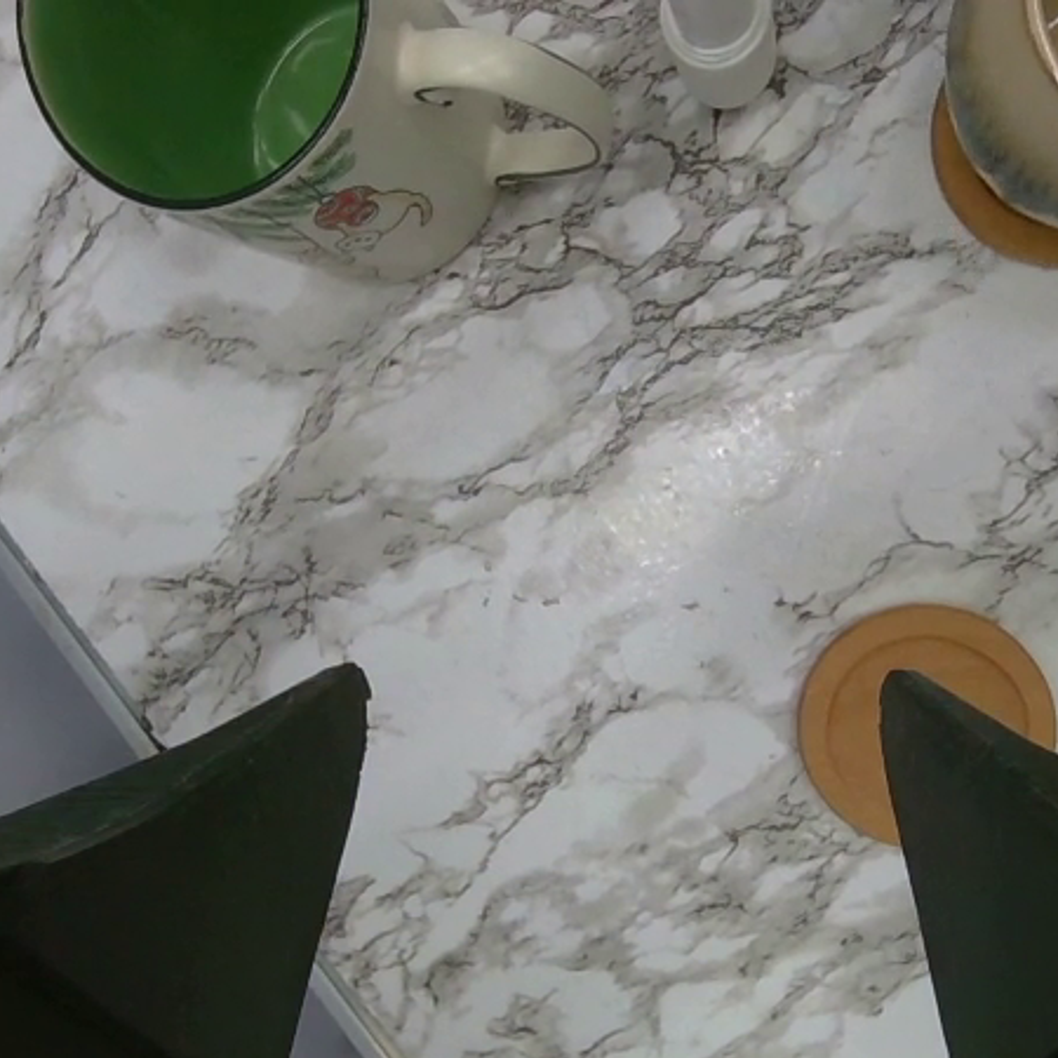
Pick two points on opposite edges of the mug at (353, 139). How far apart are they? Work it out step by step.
Actual span ~ 15.1 cm
Opposite edges: (59, 139), (610, 139)
Apparent span = 610 - 59 = 551 px
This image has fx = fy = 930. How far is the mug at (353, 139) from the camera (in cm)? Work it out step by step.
Depth = focal length * actual span / apparent span = 930 * 15.1 / 551 = 25.5 cm
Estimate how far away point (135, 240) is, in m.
0.366
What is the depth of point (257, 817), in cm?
10.9
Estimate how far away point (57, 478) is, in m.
0.384
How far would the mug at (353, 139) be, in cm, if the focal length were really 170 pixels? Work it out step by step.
Depth = focal length * actual span / apparent span = 170 * 15.1 / 551 = 4.7 cm
